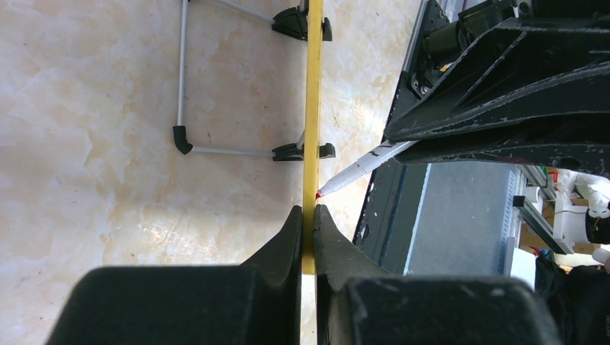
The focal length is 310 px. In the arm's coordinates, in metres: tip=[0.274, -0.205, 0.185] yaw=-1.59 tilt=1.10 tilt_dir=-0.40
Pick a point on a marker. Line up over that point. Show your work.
Marker: pixel (378, 156)
Spot straight below the gripper: (198, 208)
Gap right in the picture ≈ 0.043 m
Gap up in the picture ≈ 0.031 m
Picture right, in the arm's axes = (cos(yaw), sin(yaw)) = (cos(-1.59), sin(-1.59)) = (-0.019, -1.000)
Picture up, in the arm's axes = (-sin(yaw), cos(yaw)) = (1.000, -0.019)
Move = gap right × picture right + gap up × picture up = 0.043 × (-0.019, -1.000) + 0.031 × (1.000, -0.019) = (0.030, -0.044) m
Target = tip + move = (0.274, -0.205) + (0.030, -0.044) = (0.304, -0.249) m
Length of the move = √(0.030² + (-0.044)²) = 0.053 m
Lined up before moving (within 0.02 m)? 0.053 ≥ 0.02, so no
